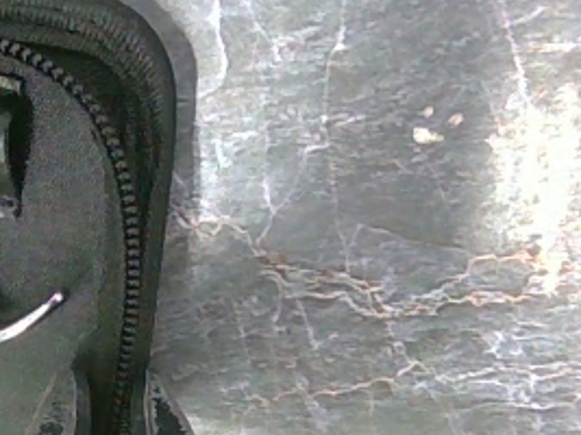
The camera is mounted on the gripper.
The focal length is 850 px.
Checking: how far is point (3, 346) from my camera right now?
Somewhere near 5.7 in.

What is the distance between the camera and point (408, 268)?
The camera is 5.4 in from point (408, 268).

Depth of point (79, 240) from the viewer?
About 5.5 in from the camera.

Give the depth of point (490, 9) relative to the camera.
Estimated at 5.0 in.

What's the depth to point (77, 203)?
Approximately 5.4 in.

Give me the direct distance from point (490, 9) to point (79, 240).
~2.8 in

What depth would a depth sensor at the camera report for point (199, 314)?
Estimated at 5.7 in.

